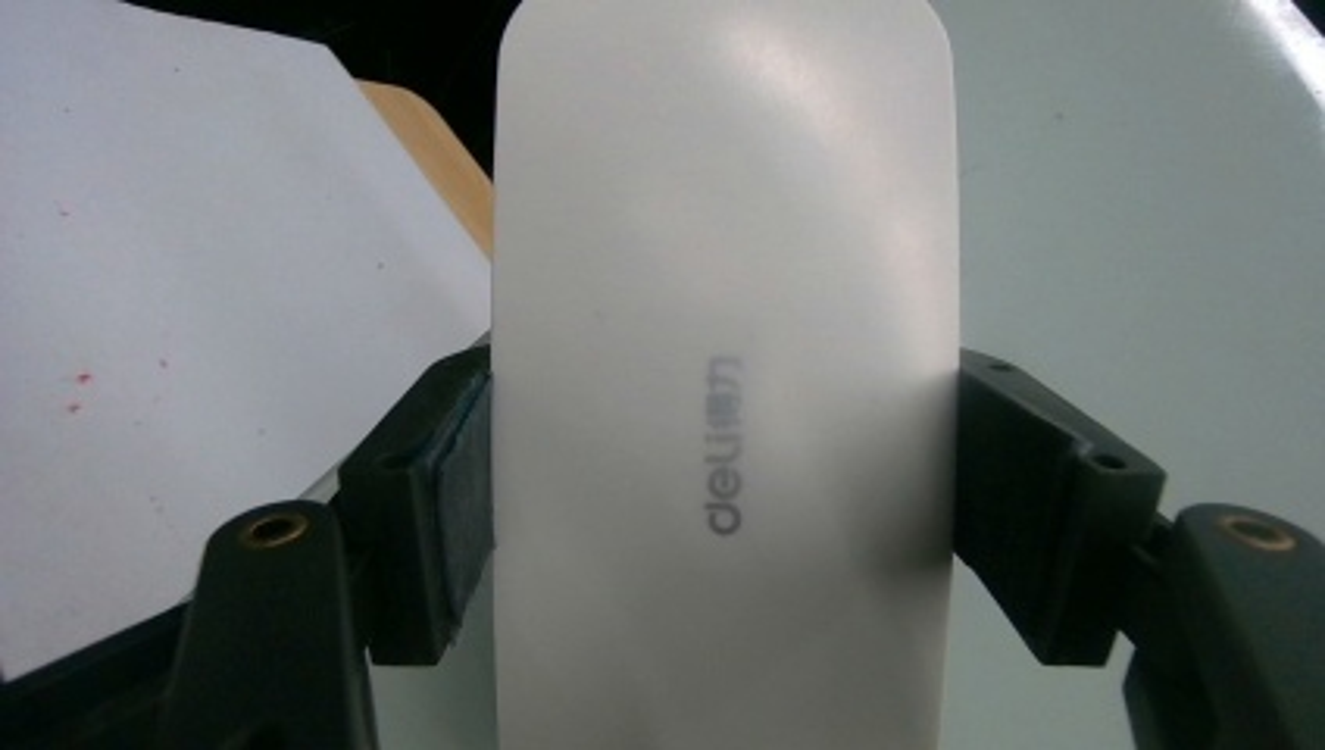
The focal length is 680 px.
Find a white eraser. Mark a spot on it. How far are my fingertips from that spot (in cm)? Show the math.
Where the fingertips would meet: pixel (715, 414), depth: about 11.2 cm
White eraser: pixel (723, 282), depth: about 8.9 cm
Ahead = object depth - fingertip depth = 8.9 - 11.2 = -2.3 cm
Right of the fingertips: about -0.1 cm
Down from the fingertips: about -1.8 cm
Distance = sqrt(ahead^2 + right^2 + down^2) = sqrt((-2.3)^2 + (-0.1)^2 + (-1.8)^2) = 2.9 cm
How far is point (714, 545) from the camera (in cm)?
8.9
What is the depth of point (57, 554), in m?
0.188
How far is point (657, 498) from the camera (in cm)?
8.9
